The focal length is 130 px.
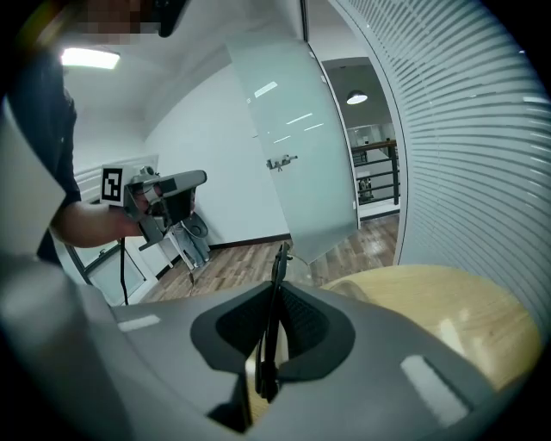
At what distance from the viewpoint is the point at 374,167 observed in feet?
4.802

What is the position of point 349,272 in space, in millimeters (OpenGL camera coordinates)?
(666, -494, -1030)

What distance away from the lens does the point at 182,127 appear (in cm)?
151.0

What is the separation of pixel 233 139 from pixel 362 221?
203.1 cm

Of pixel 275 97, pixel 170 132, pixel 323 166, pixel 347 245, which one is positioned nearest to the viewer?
pixel 275 97

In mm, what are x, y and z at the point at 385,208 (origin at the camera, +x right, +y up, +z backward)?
(1559, 129, -1516)

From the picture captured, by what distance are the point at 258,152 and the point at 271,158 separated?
0.711 meters

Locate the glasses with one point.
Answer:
(278, 263)

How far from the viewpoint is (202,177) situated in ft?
0.669

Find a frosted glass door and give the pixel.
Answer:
[301,155]

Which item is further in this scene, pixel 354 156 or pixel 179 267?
pixel 179 267

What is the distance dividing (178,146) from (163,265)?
7.418 feet

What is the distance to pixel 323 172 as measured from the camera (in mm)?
1124

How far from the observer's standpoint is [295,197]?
1055 millimetres

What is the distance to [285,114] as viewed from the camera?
0.868 m

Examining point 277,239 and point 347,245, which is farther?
point 277,239

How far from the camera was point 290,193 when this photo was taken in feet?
3.367

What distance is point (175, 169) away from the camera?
1.851 metres

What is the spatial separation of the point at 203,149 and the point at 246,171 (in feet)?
2.504

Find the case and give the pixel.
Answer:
[349, 289]
